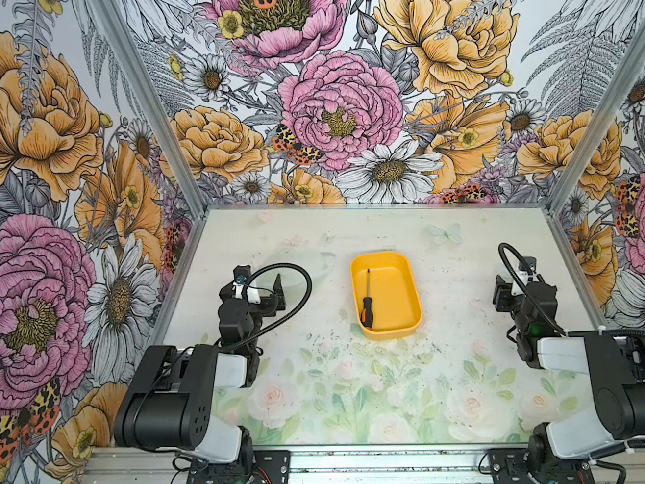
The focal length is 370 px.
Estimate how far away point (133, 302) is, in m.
0.921
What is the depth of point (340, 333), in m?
0.952
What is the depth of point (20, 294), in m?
0.615
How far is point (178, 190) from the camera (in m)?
1.145
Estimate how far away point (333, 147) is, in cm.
110.3
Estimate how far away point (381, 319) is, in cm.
97.0
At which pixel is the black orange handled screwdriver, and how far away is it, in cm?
(367, 319), 94.5 cm
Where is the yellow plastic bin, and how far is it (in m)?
(388, 278), 1.056 m
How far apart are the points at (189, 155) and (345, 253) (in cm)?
55.3
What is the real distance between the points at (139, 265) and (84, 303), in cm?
20.2
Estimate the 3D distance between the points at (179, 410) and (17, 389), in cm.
38.6
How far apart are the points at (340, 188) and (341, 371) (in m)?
0.594
